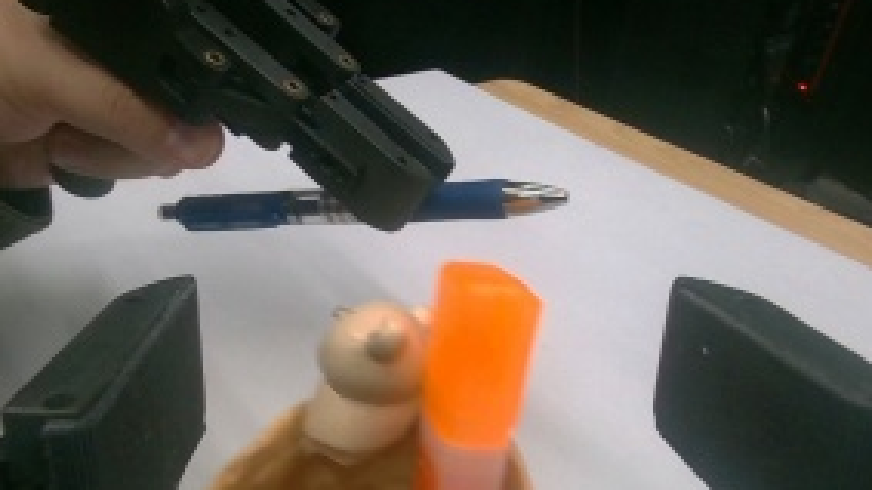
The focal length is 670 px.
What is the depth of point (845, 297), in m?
0.355
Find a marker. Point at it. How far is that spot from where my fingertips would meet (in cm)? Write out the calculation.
Where the fingertips would meet: pixel (411, 326), depth ≈ 11.2 cm
Marker: pixel (485, 306), depth ≈ 13.8 cm
Ahead = object depth - fingertip depth = 13.8 - 11.2 = 2.6 cm
Right of the fingertips ≈ 1.8 cm
Down from the fingertips ≈ -0.2 cm
Total distance = √(ahead² + right² + down²) = √(2.6² + 1.8² + (-0.2)²) = 3.2 cm
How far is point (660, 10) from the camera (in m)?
1.363
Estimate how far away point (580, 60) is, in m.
1.449
